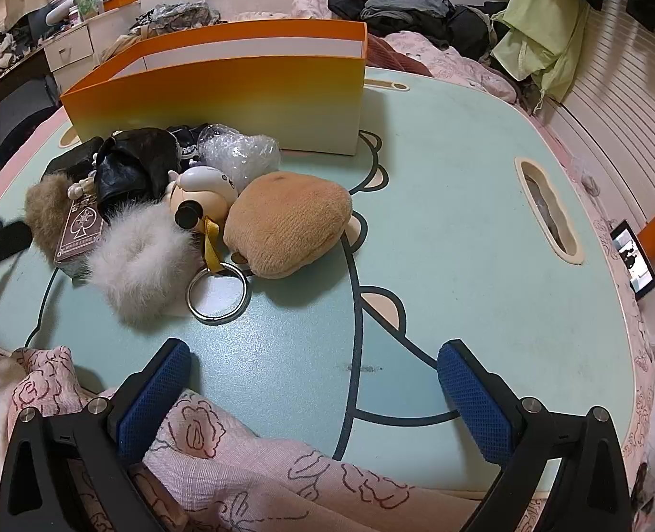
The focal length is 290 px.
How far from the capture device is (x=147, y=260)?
0.342 feet

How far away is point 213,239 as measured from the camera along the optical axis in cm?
12.0

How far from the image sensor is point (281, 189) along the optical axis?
0.121 meters

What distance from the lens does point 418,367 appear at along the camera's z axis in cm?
10.8

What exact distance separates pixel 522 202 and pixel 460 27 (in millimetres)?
982

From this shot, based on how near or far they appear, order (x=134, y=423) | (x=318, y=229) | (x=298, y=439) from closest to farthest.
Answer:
(x=134, y=423), (x=298, y=439), (x=318, y=229)

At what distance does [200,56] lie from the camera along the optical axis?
0.210m

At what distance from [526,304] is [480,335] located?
3.9 centimetres

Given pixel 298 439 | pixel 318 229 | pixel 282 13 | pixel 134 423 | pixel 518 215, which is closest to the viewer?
pixel 134 423

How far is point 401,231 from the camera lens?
0.481 feet

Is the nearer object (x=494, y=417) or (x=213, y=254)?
(x=494, y=417)

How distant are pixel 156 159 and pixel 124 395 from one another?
0.108 meters

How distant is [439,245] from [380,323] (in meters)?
0.055

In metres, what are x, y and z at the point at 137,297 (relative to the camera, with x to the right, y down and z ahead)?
(-0.077, 0.013, 0.102)

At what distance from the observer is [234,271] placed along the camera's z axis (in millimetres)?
124

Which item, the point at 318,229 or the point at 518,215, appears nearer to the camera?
the point at 318,229

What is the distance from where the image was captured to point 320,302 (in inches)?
4.79

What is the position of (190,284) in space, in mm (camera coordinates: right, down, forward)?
(-60, 8, 120)

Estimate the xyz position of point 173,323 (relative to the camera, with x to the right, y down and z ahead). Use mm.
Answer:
(-65, 25, 111)

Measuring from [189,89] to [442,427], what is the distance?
0.679 feet

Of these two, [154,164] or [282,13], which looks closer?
[154,164]

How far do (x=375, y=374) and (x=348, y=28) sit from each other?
0.852ft

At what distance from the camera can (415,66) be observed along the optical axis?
0.938 ft
